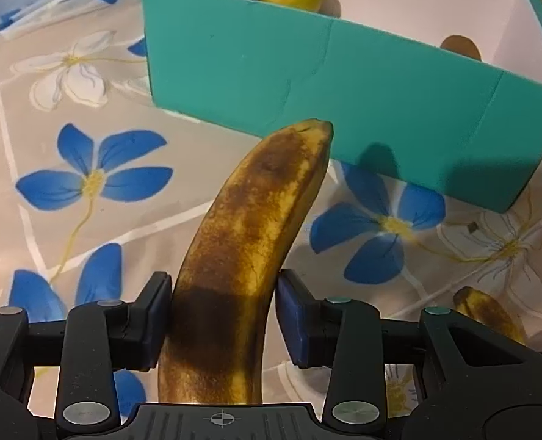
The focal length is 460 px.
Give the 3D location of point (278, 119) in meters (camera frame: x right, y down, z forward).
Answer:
(0.005, -0.069, 0.314)

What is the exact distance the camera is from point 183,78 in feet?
1.020

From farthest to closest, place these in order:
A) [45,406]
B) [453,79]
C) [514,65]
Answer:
1. [514,65]
2. [453,79]
3. [45,406]

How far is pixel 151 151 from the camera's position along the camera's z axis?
31.8cm

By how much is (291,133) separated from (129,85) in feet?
0.755

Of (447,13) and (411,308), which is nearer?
(411,308)

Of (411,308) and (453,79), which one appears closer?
(453,79)

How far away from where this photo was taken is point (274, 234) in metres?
0.149

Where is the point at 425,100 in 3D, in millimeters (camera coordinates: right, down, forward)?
(96, -71, 264)

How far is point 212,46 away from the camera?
0.281 metres

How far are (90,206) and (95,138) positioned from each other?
2.44 inches

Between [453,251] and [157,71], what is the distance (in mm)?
245

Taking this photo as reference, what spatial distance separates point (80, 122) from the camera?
329 mm

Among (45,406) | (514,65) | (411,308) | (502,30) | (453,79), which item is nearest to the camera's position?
(45,406)

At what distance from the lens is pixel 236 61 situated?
285 millimetres

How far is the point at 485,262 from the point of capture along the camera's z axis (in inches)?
11.37

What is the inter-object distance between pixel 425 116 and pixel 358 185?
0.228 feet

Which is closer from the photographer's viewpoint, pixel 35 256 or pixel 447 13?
pixel 35 256

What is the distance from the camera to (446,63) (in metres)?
0.238

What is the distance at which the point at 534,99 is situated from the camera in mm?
235

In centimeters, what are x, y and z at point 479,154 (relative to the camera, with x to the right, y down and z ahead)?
(14.0, -4.0, 28.1)

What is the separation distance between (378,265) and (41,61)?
33.9cm

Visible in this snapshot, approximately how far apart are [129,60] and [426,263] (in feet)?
0.963
